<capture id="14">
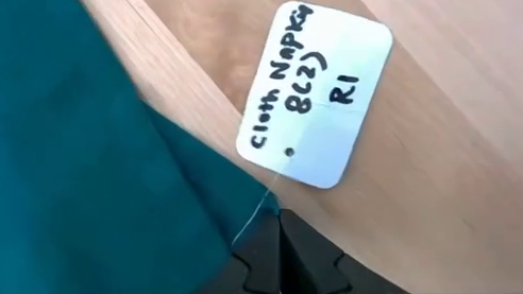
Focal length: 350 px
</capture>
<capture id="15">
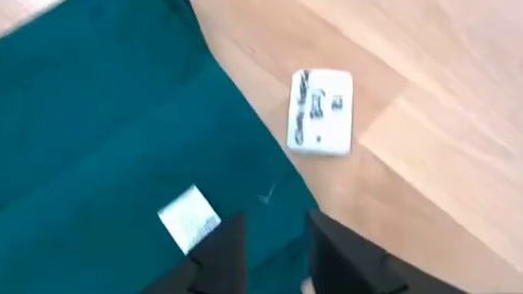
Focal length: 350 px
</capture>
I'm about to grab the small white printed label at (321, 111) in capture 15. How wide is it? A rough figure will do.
36 millimetres

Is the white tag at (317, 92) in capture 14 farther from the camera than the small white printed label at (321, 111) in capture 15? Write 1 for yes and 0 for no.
0

